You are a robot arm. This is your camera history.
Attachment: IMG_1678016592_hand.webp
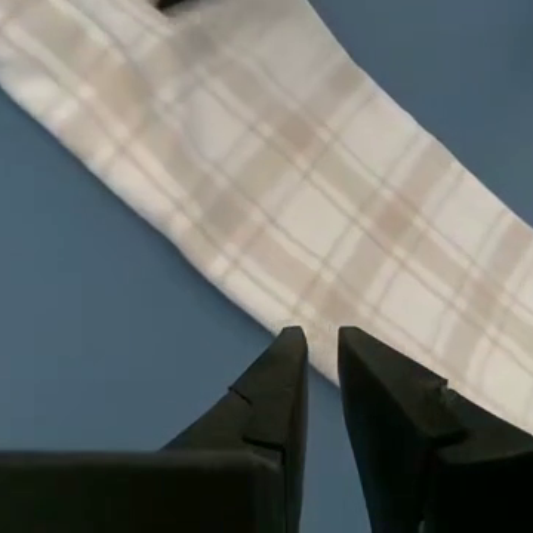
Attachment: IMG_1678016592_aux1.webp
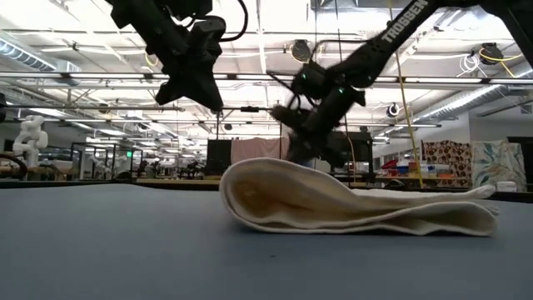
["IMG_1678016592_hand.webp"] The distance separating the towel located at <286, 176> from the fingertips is 197 mm.
